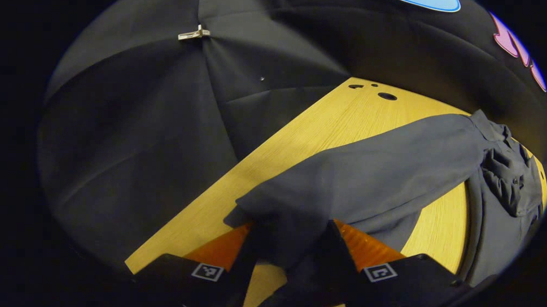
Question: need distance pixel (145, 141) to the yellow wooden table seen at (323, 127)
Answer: Approximately 47.1 centimetres

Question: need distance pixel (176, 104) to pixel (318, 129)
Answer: Approximately 40.3 centimetres

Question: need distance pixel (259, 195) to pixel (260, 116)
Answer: Approximately 45.0 centimetres

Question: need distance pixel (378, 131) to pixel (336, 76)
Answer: Approximately 35.5 centimetres

